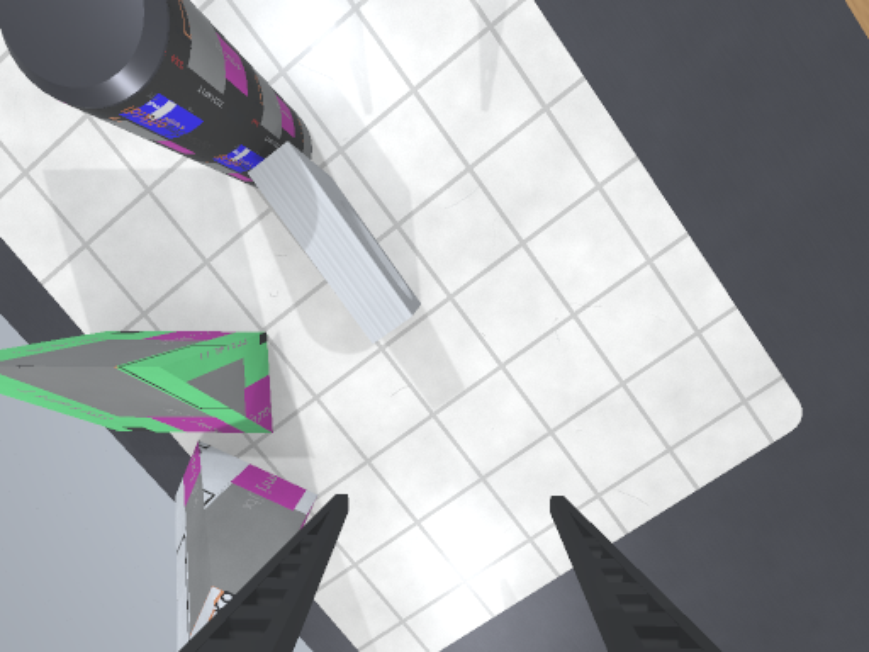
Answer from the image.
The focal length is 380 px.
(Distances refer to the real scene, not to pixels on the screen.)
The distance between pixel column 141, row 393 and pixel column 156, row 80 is 14.8 centimetres.
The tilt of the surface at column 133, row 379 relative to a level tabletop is 54°.
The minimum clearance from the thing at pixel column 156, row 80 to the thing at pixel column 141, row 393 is 9.2 centimetres.
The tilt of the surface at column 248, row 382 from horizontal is 90°.
